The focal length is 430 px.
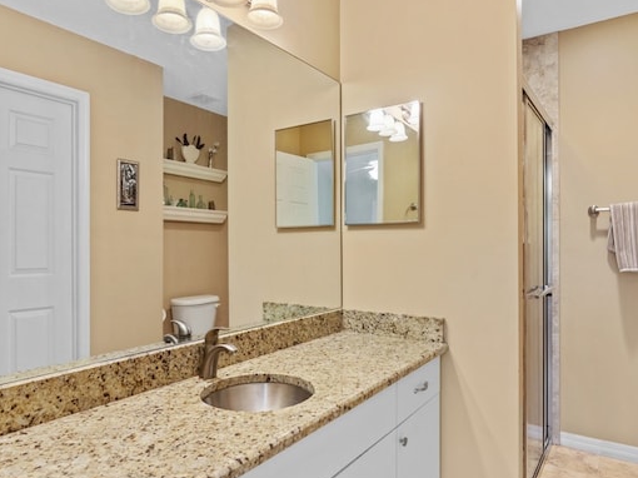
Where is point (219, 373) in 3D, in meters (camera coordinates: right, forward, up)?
(-0.33, 1.43, -0.45)

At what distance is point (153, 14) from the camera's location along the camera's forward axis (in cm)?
134

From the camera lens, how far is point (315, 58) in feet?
6.76

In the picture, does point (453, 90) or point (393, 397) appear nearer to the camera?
point (393, 397)

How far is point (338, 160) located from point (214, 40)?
2.76 ft

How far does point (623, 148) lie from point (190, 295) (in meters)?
2.56

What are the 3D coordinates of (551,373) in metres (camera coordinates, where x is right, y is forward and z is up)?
(1.44, 2.67, -0.84)

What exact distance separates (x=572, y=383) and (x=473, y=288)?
145 centimetres

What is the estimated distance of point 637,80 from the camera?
2.50 meters

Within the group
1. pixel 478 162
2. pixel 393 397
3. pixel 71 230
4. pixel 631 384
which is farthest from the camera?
pixel 631 384

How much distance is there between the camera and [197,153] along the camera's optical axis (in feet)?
4.89

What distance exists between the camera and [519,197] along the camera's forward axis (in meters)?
1.73

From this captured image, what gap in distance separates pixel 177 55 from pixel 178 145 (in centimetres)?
29

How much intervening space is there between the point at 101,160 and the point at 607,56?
9.29ft

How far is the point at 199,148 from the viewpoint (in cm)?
150

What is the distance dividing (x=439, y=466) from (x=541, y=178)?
5.31 ft

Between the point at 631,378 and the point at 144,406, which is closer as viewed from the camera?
the point at 144,406

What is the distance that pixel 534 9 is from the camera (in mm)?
2469

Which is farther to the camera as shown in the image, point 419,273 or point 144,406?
point 419,273

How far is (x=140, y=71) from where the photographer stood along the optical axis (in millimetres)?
1301

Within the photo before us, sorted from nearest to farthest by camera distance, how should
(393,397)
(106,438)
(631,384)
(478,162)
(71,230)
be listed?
(106,438), (71,230), (393,397), (478,162), (631,384)

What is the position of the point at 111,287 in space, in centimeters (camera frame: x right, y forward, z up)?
(-59, 122, -14)

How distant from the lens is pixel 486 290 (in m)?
1.77
